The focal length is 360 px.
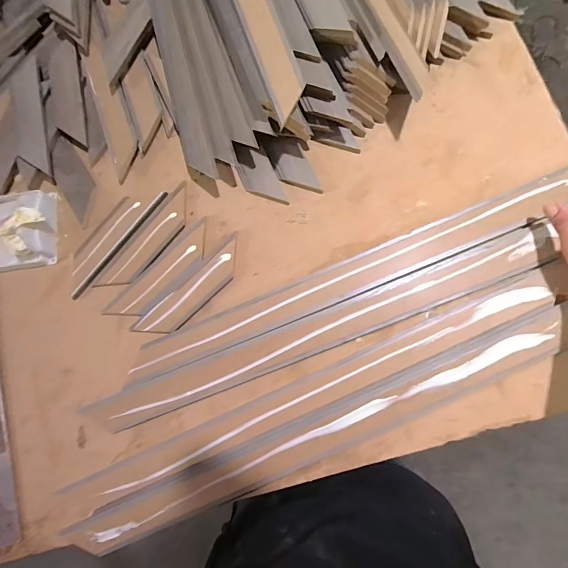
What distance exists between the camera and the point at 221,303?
1.543 ft

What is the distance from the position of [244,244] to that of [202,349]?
148mm

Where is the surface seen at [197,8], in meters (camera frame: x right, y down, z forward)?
(-0.114, -0.363, 0.474)

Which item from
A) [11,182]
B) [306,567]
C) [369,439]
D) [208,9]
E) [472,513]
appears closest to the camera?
[306,567]

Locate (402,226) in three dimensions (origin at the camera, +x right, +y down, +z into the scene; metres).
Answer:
(0.149, -0.072, 0.450)

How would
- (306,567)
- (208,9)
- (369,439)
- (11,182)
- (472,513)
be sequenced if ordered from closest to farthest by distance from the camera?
(306,567) → (369,439) → (208,9) → (11,182) → (472,513)

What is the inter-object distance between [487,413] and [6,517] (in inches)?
23.33

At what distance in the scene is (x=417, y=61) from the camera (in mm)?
430

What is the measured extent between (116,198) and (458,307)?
0.474 metres

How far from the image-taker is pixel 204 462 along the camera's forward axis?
0.437m

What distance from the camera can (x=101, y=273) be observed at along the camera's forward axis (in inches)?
19.60

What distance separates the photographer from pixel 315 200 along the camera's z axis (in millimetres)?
475

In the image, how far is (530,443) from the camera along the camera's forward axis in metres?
1.110

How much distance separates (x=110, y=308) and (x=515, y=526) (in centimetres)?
129.9

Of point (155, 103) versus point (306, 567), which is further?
point (155, 103)

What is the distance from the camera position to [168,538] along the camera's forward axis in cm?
127.8

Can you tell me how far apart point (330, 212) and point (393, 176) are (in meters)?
0.093

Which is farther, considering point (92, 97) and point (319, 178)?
point (92, 97)

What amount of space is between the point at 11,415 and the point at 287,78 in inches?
21.89

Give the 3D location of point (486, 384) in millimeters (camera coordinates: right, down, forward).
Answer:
(229, 113, 406)

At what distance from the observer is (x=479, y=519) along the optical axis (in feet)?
3.669

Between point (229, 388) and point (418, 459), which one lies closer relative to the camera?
point (229, 388)

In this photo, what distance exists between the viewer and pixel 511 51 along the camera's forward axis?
17.88 inches
